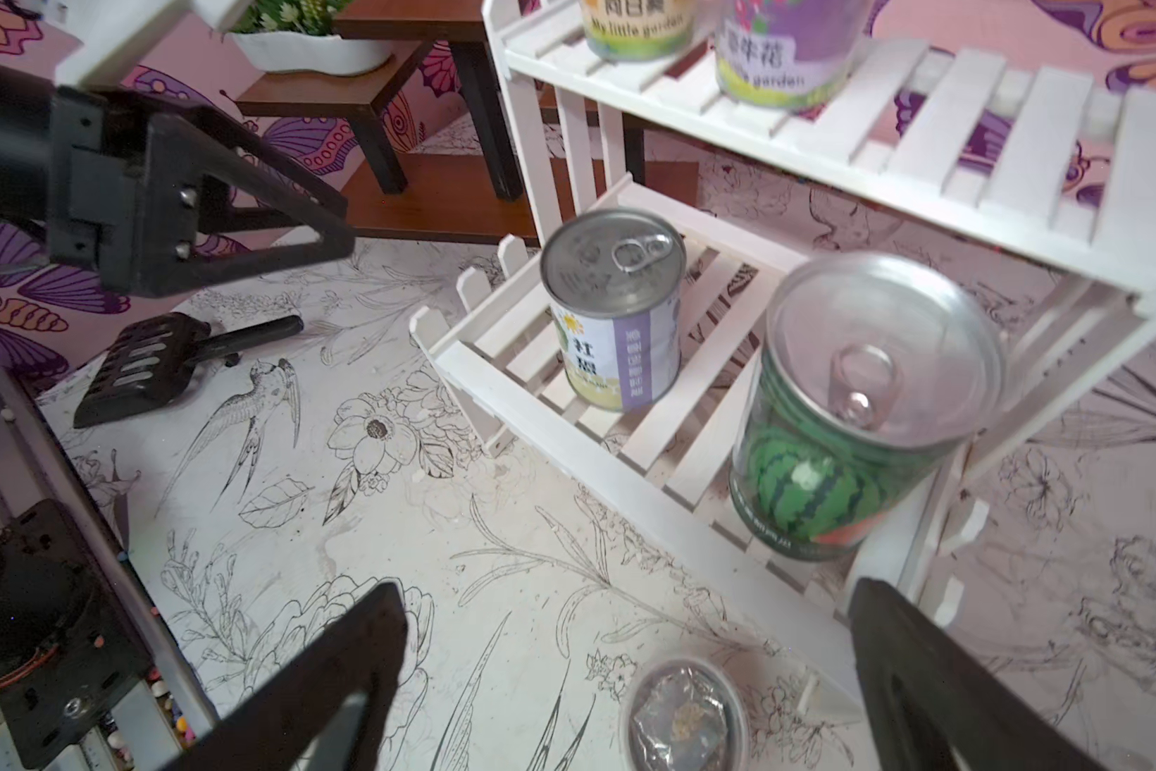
The real-world distance between the green-striped can at pixel (878, 385) and the pale-labelled can at pixel (615, 261) is approximately 14 cm.
The pale-labelled can at pixel (615, 261) is roughly 6 cm across.
When the green-striped can at pixel (878, 385) and the pale-labelled can at pixel (615, 261) are compared by camera distance, the farther is the pale-labelled can.
